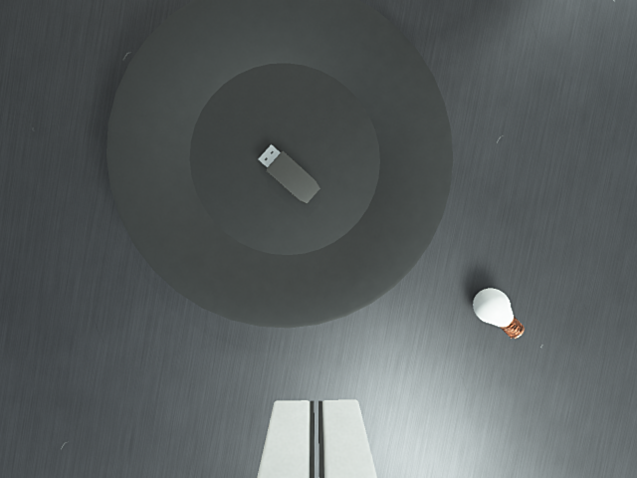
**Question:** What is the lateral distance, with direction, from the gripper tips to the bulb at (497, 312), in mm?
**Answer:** 134mm to the right.

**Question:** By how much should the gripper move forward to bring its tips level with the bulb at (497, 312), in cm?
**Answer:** Approximately 18.1cm.

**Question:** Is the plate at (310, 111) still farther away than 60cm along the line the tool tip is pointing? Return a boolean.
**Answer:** False

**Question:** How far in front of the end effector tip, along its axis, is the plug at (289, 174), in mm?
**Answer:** Approximately 216mm.

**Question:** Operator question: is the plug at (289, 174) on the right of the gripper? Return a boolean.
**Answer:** False

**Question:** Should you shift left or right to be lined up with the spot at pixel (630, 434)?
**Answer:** Right.

